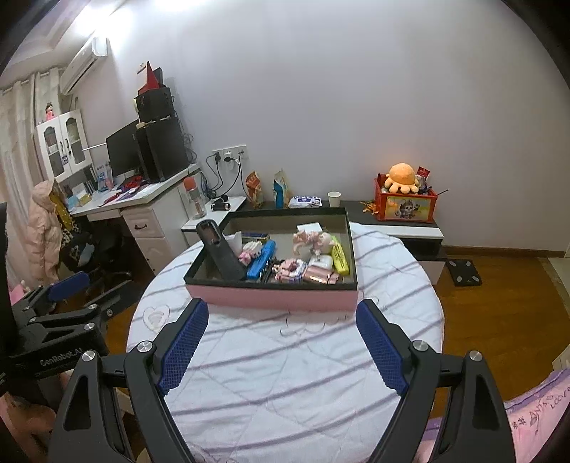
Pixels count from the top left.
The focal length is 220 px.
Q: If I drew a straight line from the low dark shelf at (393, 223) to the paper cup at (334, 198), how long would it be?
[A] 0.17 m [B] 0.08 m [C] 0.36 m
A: [C] 0.36 m
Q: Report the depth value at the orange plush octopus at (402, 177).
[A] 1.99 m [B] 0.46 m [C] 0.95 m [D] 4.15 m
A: [C] 0.95 m
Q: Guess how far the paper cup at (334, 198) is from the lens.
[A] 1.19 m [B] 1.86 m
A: [A] 1.19 m
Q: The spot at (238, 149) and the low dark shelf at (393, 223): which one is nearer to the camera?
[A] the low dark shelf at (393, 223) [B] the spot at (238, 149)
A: [A] the low dark shelf at (393, 223)
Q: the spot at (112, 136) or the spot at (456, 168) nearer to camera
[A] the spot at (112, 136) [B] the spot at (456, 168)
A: [B] the spot at (456, 168)
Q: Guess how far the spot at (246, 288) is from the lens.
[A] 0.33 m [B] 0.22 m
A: [A] 0.33 m
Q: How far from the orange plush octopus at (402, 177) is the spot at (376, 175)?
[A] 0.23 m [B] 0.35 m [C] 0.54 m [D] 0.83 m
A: [A] 0.23 m
